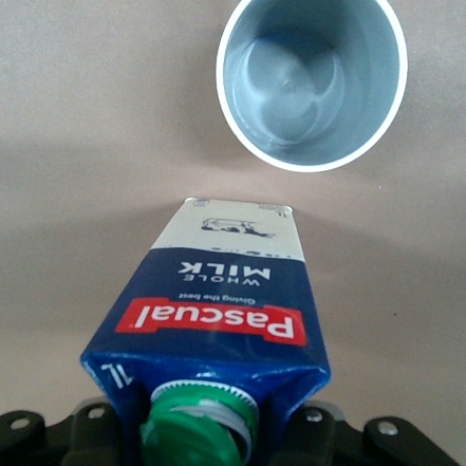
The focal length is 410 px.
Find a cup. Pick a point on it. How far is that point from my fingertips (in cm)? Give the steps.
Where the fingertips would meet: at (215, 394), depth: about 16.4 cm
Cup: at (312, 73), depth: about 25.9 cm
Forward = object depth - fingertip depth = 25.9 - 16.4 = 9.5 cm
Right of the fingertips: about 5.5 cm
Down from the fingertips: about -16.7 cm
Distance = sqrt(forward^2 + right^2 + down^2) = sqrt(9.5^2 + 5.5^2 + (-16.7)^2) = 20.0 cm
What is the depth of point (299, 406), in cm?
11.2
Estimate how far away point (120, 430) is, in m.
0.112
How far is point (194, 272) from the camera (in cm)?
15.6
